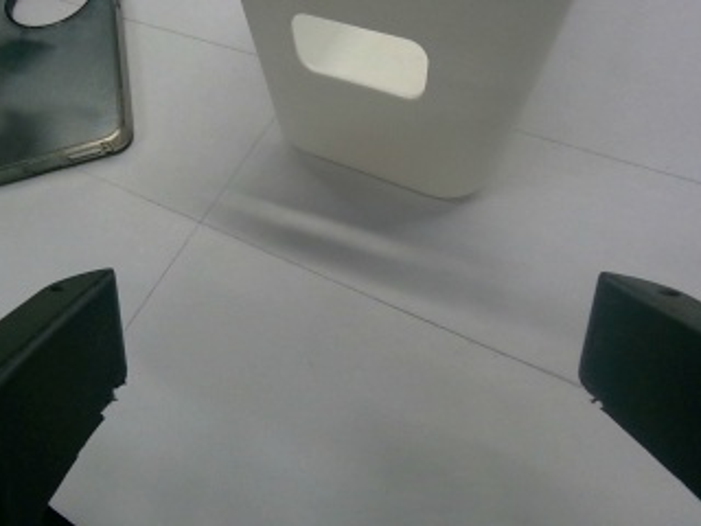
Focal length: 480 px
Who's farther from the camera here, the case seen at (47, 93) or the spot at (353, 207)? case seen at (47, 93)
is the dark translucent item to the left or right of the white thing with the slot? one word Left
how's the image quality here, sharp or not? It's a bit soft and grainy, with fairly dim, flat lighting.
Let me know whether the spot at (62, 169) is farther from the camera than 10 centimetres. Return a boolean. true
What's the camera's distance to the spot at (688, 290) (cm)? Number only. 17.4
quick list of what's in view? A white container with a cutout slot, part of a dark translucent phone case, two black gripper fingers and a pale surface with thin lines.
